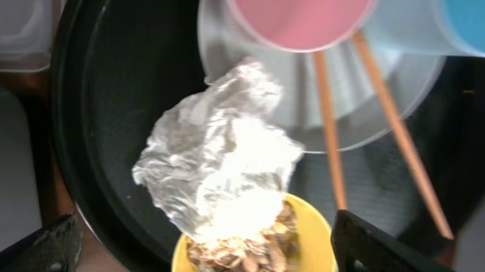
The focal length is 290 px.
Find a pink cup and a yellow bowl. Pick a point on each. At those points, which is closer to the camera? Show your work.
Pink cup: pixel (300, 6), depth ≈ 14.9 cm
Yellow bowl: pixel (311, 270), depth ≈ 22.3 cm
Depths: 14.9 < 22.3
Closer: pink cup
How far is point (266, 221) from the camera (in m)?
0.197
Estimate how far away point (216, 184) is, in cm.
17.8
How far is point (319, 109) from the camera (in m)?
0.235
